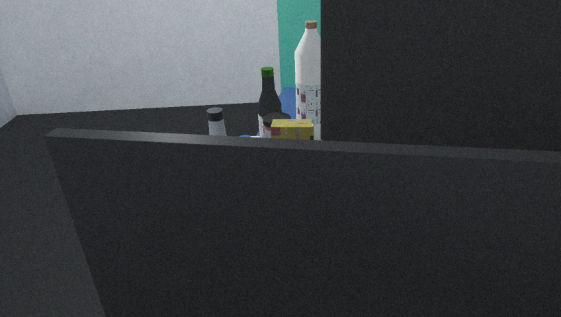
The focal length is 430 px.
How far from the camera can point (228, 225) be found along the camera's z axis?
44.4 cm

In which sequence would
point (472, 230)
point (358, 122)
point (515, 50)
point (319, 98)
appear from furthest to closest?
point (319, 98) → point (358, 122) → point (515, 50) → point (472, 230)

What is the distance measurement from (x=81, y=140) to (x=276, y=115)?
2.004 feet

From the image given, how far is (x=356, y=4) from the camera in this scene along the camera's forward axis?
0.683 m

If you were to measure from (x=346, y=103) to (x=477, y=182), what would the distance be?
1.410 feet

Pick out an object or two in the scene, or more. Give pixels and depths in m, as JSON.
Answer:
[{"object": "bottle", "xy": [309, 76], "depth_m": 1.121}]

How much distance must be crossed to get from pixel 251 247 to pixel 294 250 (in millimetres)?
46

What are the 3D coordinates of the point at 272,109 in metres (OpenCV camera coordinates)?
(-0.020, -0.120, 1.045)

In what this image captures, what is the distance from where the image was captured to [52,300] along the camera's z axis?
1807 mm

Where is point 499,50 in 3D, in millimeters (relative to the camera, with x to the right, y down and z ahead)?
(274, -135, 535)

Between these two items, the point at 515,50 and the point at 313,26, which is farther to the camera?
the point at 313,26

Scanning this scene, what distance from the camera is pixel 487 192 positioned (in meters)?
0.369

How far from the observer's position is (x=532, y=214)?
1.215 ft

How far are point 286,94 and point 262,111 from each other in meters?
0.490

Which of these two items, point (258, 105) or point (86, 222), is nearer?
point (86, 222)

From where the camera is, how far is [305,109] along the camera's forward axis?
116.9 cm

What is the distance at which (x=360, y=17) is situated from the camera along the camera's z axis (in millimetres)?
686

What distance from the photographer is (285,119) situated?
914mm
